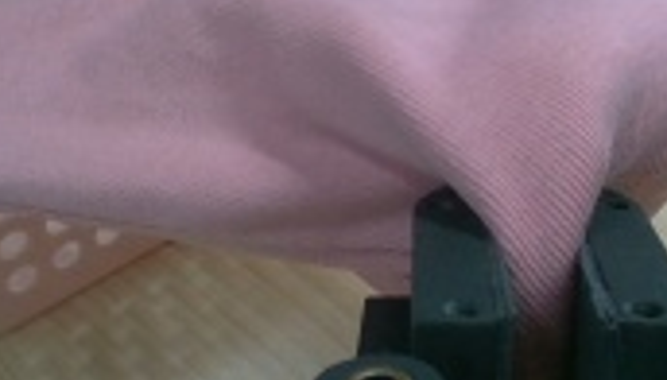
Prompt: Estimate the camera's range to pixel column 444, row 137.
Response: 9.0 centimeters

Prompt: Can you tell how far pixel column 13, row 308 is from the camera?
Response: 27.9 centimeters

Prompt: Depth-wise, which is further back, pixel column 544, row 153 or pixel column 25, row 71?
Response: pixel column 25, row 71

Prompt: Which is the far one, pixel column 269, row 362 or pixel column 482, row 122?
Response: pixel column 269, row 362

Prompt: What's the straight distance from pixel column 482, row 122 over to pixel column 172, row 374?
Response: 20.6 centimeters

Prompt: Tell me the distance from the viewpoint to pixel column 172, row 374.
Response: 27.4 centimeters

